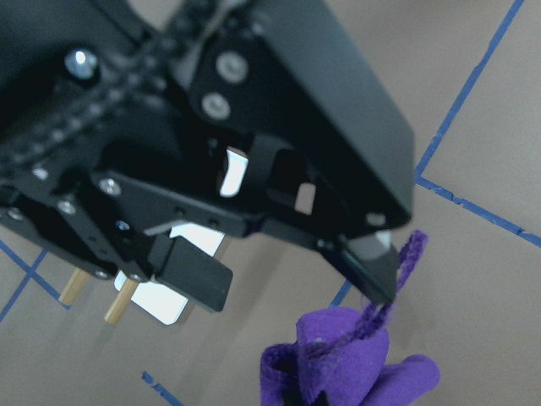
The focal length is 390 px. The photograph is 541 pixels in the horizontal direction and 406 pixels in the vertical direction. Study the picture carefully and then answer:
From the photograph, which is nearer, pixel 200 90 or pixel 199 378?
pixel 200 90

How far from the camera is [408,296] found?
451mm

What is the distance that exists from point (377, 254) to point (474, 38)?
445mm

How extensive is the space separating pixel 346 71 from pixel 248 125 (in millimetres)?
36

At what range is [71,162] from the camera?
0.495 feet

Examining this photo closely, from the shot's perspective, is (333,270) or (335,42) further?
(333,270)

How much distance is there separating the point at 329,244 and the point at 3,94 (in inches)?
5.04

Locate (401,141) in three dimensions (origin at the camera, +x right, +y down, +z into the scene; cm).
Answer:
(5.0, -2.3, 15.0)

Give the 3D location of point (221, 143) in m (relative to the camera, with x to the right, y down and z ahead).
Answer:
(-0.019, -0.022, 0.149)

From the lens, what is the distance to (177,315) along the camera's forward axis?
1.691 feet

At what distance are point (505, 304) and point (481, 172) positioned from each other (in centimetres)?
15.0

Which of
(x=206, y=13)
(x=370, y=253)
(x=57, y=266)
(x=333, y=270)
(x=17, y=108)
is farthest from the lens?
(x=57, y=266)

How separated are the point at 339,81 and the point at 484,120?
430 mm

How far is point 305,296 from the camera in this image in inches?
18.94

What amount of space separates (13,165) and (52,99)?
0.084 ft

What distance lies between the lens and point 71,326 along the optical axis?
0.554m

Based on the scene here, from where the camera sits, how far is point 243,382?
0.478m

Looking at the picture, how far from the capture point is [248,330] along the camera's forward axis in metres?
0.490

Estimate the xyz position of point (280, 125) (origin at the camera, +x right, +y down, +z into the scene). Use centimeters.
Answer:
(0.3, -2.3, 11.6)

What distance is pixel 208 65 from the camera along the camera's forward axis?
0.345ft

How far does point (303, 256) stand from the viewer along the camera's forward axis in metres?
0.492

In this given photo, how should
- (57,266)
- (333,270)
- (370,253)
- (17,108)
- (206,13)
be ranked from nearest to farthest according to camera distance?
(206,13) < (17,108) < (370,253) < (333,270) < (57,266)

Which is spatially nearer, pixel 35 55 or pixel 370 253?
pixel 35 55
